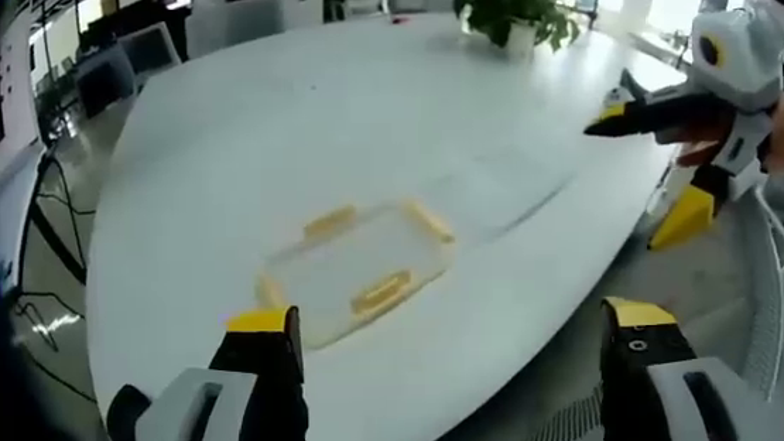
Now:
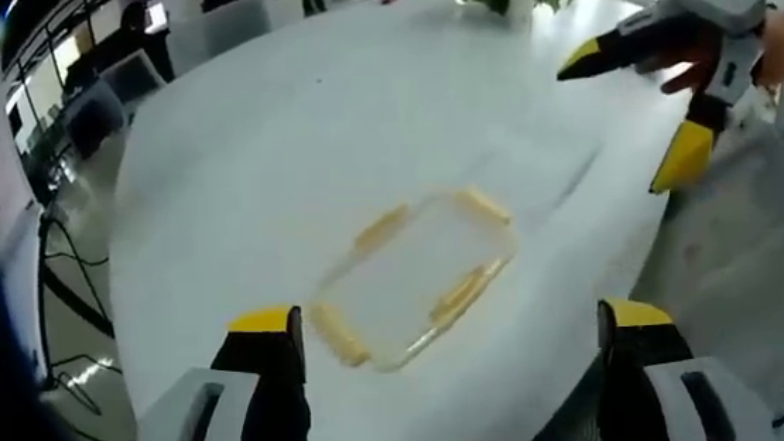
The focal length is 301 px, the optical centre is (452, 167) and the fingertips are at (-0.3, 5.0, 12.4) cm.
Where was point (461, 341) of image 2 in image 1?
[379, 336]
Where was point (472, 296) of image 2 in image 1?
[397, 298]
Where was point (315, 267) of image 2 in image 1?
[268, 246]
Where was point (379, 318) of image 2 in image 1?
[312, 300]
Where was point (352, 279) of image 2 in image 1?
[297, 262]
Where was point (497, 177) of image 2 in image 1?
[453, 197]
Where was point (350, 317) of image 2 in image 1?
[288, 294]
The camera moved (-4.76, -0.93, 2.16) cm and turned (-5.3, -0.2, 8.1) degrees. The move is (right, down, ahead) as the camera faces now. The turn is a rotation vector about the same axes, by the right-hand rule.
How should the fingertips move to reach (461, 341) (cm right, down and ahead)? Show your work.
Match in image 1: (379, 336)
Lens distortion: too large to triangulate
Estimated depth ≈ 21.2 cm
Right of the camera ≈ 0.7 cm
Down from the camera ≈ 13.9 cm
Offset = (right, down, depth) − fingertips = (0.7, 13.9, 21.2) − (-0.3, 5.0, 12.4) = (1.0, 8.9, 8.8) cm
Between the fingers? no
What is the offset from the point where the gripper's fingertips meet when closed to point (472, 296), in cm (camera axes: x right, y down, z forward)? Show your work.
Match in image 1: (397, 298)
Lens distortion: small
With the camera's turn undone = (397, 298) rotated by (5.3, 0.2, -8.1) degrees = (416, 272)
Parallax in x = 416 − 472 = -56 px
Pixels from centre = 416 − 452 = -36 px
Depth = (focal length × move right − pixels from centre × move ahead) / parallax = (301 × (-4.76) − (-36) × 2.16) / (-56) = (-1432.76 − (-77.76)) / (-56) = -1355 / (-56) = 24.2 cm
Right of the camera ≈ 1.8 cm
Down from the camera ≈ 11.0 cm
Offset = (right, down, depth) − fingertips = (1.8, 11.0, 24.2) − (-0.3, 5.0, 12.4) = (2.1, 6.0, 11.8) cm
Between the fingers? no
